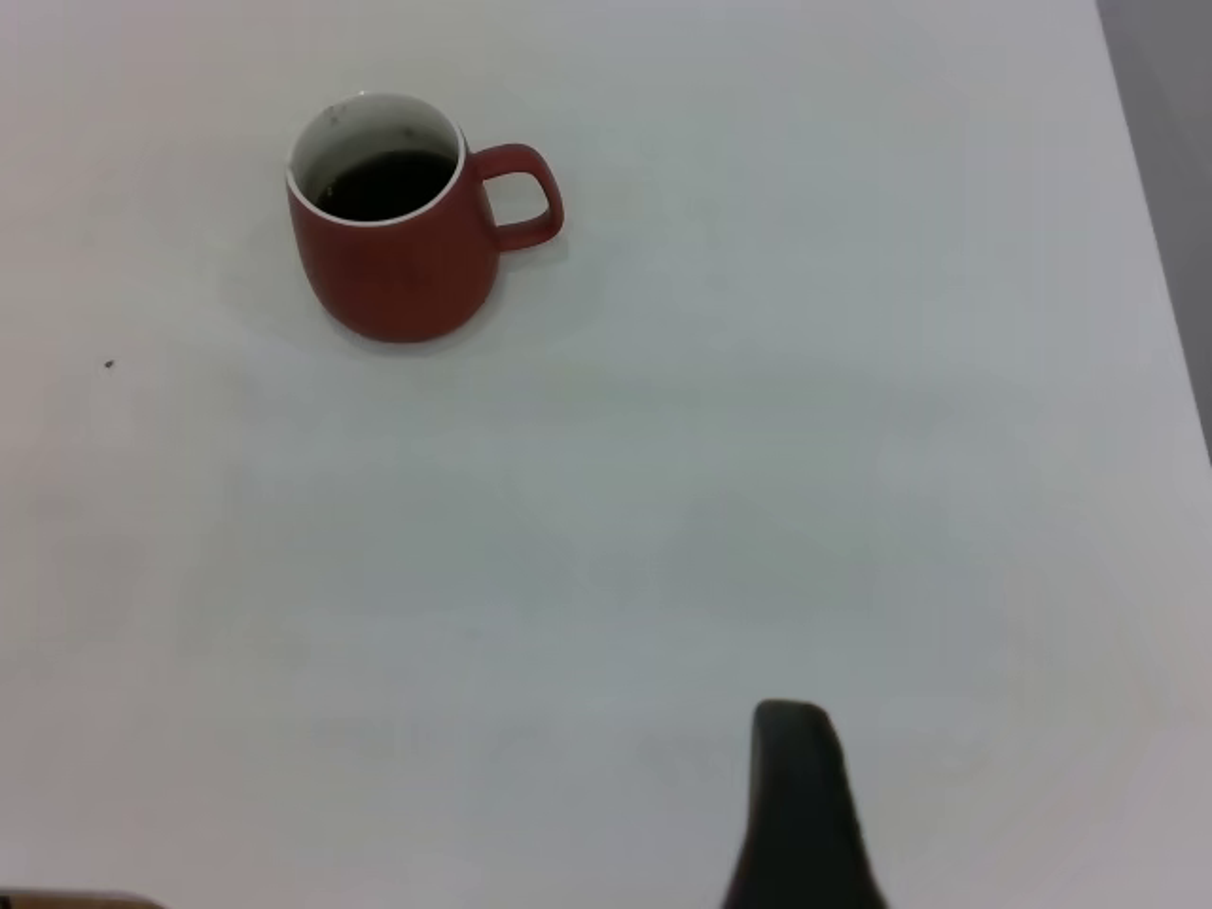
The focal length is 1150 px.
Which half of the frame is the better place to drop a tool that must not touch the red cup, right or left?
A: right B: left
A
To slip past the red cup without contact, should the gripper travel along the left or right part of the frame?
A: left B: right
B
